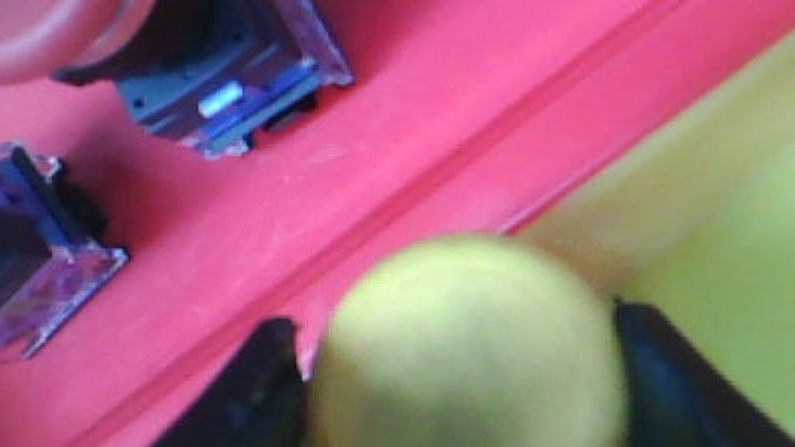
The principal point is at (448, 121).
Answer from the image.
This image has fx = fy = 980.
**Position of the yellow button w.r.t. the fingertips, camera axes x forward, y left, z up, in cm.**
(-1.8, 0.1, 0.4)

